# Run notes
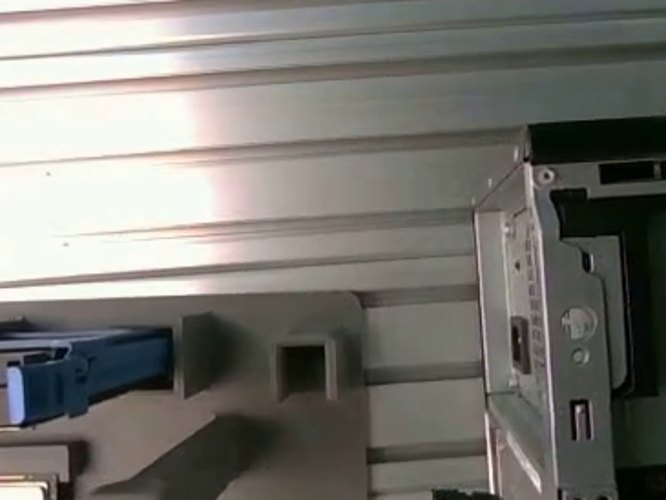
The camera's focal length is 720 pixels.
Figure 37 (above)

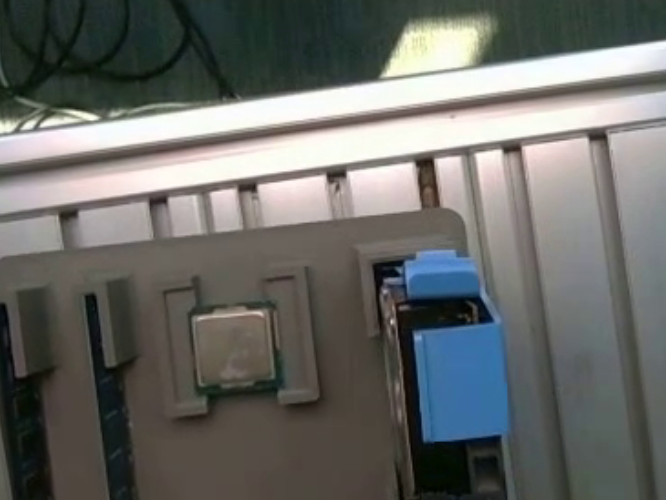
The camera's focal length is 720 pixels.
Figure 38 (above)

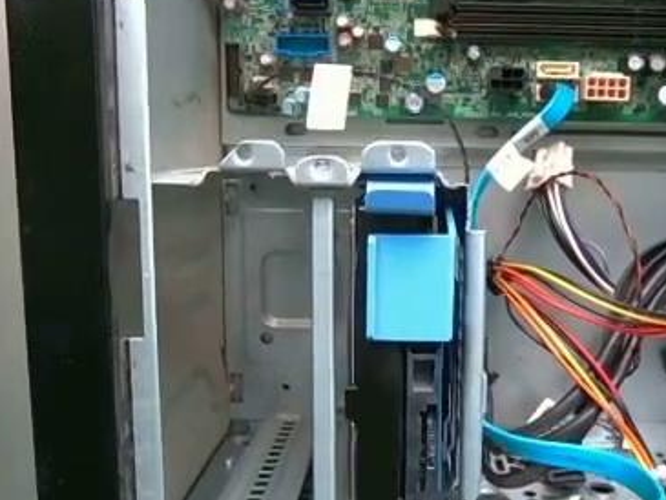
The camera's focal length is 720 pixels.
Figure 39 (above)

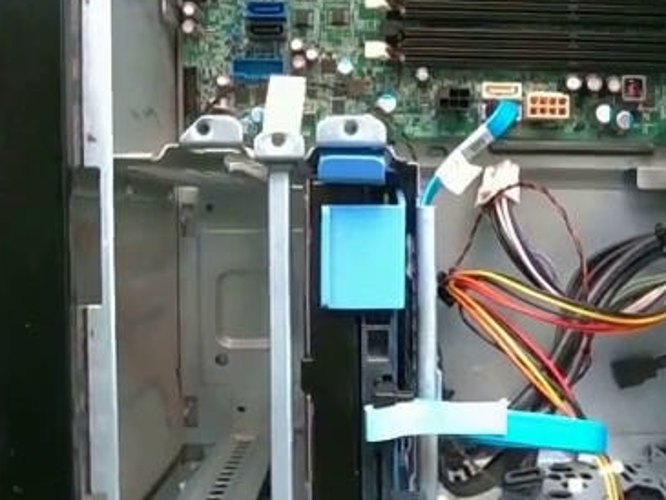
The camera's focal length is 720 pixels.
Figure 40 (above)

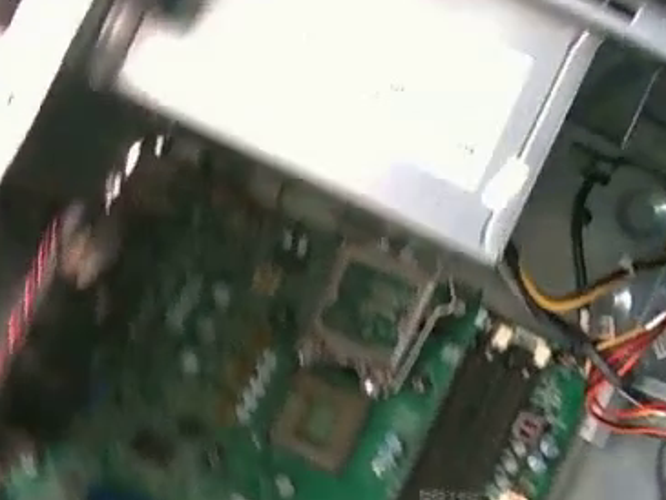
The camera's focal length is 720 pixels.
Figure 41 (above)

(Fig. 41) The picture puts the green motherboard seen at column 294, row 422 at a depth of 14 in.
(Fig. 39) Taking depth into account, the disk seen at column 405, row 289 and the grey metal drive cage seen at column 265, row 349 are 7 in apart.
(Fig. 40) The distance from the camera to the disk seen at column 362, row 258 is 7 in.
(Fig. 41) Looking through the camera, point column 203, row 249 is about 14 in away.
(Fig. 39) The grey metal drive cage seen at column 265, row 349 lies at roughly 13 in from the camera.
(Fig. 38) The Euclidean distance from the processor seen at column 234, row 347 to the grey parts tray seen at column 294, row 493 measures 3 in.
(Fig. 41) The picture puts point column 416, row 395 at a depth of 14 in.
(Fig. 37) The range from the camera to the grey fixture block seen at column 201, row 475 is 12 in.
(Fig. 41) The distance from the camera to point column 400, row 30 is 9 in.
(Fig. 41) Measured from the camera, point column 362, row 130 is 9 in away.
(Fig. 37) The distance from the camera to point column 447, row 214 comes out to 15 in.
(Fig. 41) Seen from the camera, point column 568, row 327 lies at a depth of 14 in.
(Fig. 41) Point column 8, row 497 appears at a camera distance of 15 in.
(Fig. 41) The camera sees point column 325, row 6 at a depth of 9 in.
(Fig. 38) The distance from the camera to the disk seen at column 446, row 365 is 6 in.
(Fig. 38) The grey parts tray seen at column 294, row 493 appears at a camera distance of 13 in.
